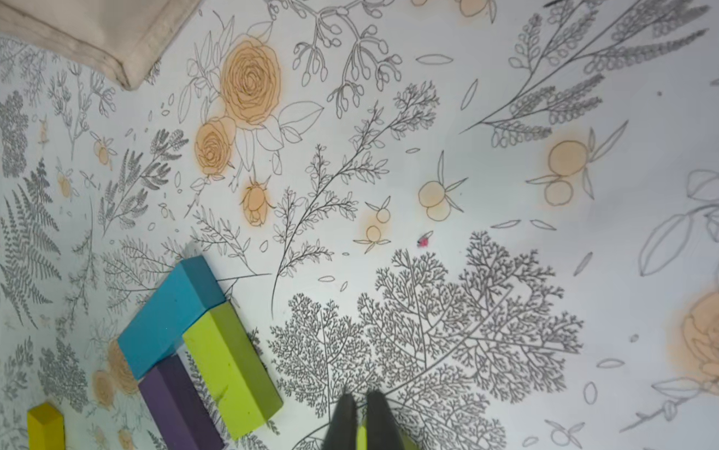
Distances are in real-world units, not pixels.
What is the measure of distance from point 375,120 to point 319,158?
3.2 cm

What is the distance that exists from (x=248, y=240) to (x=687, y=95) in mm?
182

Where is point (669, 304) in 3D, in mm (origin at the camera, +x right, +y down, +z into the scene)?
(96, 23, 116)

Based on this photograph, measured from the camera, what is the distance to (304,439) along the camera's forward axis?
19.8cm

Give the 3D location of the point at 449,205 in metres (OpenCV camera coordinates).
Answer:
(0.035, -0.007, 0.142)

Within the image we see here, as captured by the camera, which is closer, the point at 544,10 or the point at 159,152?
the point at 544,10

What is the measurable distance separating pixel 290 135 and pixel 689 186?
0.15 metres

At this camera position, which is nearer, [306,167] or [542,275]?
[542,275]

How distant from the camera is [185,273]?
0.657ft

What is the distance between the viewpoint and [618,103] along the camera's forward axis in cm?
11.3

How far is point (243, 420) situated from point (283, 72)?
16.4 cm

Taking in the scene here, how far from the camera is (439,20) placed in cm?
13.2

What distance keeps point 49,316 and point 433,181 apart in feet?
1.16

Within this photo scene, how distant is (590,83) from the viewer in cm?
11.5

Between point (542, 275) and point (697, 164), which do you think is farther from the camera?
point (542, 275)

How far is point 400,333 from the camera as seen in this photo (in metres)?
0.16

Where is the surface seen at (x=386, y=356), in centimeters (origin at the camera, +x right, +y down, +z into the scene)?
(1.2, 5.4, 16.7)

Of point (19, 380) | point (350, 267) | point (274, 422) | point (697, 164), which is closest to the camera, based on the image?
point (697, 164)

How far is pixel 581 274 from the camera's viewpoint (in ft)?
0.41

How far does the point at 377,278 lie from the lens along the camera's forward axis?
6.40 inches

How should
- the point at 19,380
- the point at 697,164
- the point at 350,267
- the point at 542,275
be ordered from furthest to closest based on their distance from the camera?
the point at 19,380, the point at 350,267, the point at 542,275, the point at 697,164

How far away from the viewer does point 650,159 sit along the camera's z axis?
112 millimetres

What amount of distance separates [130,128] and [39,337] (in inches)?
9.13
